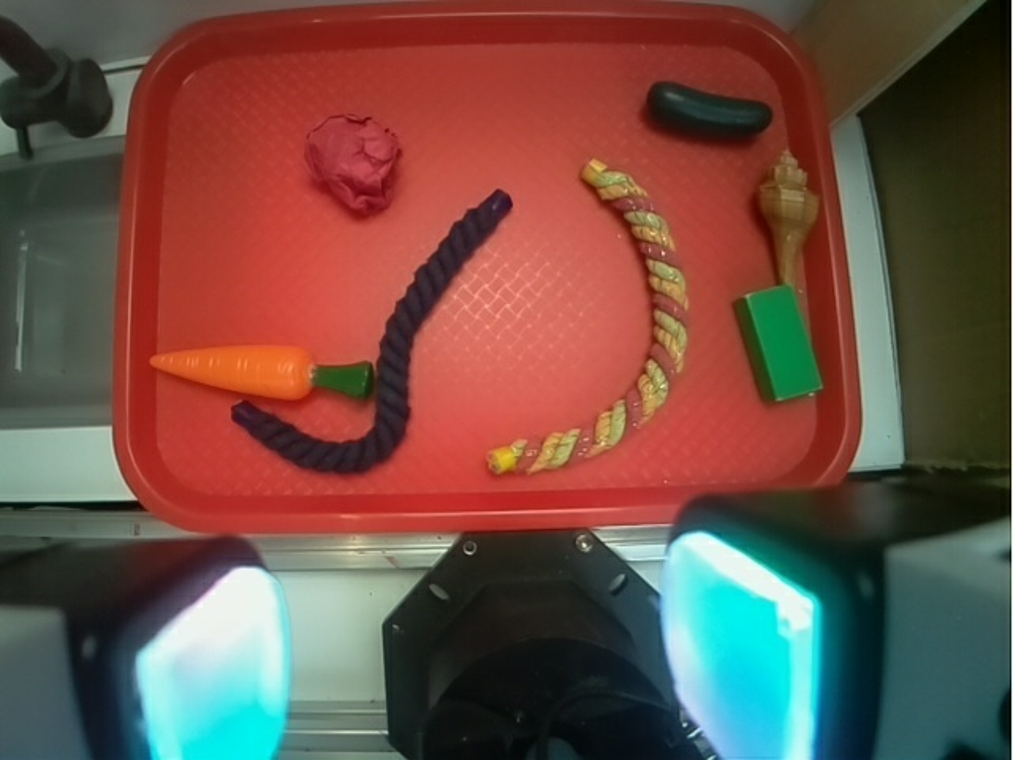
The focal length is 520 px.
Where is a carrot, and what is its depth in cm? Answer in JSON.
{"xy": [260, 372], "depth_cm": 26.3}
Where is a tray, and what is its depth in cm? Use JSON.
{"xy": [143, 269], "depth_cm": 27.0}
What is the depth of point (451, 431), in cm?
27.3
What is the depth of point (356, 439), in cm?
27.3
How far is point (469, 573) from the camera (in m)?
0.256
